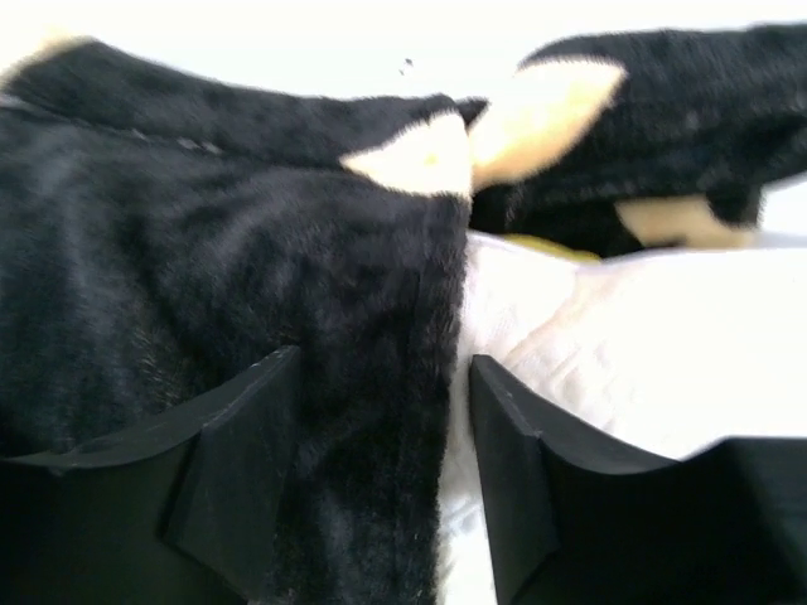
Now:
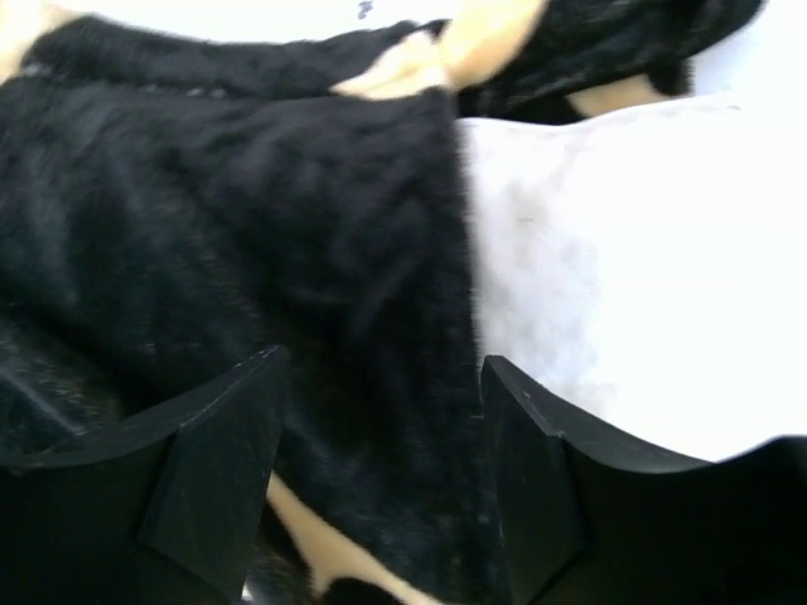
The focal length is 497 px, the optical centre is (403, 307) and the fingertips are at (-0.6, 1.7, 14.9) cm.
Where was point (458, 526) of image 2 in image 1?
out of view
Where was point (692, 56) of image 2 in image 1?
[767, 186]
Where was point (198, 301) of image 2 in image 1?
[129, 404]
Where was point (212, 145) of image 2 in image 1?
[184, 219]
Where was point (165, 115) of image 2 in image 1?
[142, 171]
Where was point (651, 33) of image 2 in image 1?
[720, 158]
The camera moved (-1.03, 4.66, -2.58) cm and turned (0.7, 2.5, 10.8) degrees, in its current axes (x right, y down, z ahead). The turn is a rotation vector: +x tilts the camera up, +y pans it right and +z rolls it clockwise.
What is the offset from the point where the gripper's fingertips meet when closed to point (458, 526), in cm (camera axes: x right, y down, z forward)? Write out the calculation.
Match in image 1: out of view, so can't triangulate
Depth ~ 17.6 cm
Right of the camera = (x - centre x) * depth / focal length = (458 - 403) * 17.6 / 497 = 1.9 cm
Down from the camera = (y - centre y) * depth / focal length = (526 - 307) * 17.6 / 497 = 7.8 cm
Offset = (right, down, depth) - fingertips = (1.9, 7.8, 17.6) - (-0.6, 1.7, 14.9) = (2.5, 6.1, 2.7) cm
Between the fingers? no
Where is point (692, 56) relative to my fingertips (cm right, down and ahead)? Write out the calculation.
Match in image 1: (767, 186)
Lens distortion: small
Corrected for the turn = (767, 186) rotated by (-0.7, -2.5, -10.8) degrees = (706, 134)
Shift in y = 134 - 56 = 78 px
Pixels from centre = 134 - 307 = -173 px
Depth = (focal length * move down - pixels from centre * move ahead) / shift = (497 * 4.66 - (-173) * (-2.58)) / 78 = (2316.02 - 446.34) / 78 = 1869.68 / 78 = 24.0 cm
Right of the camera ~ 14.2 cm
Down from the camera ~ -12.3 cm
Offset = (right, down, depth) - fingertips = (14.2, -12.3, 24.0) - (-0.6, 1.7, 14.9) = (14.8, -14.0, 9.1) cm
Between the fingers? no
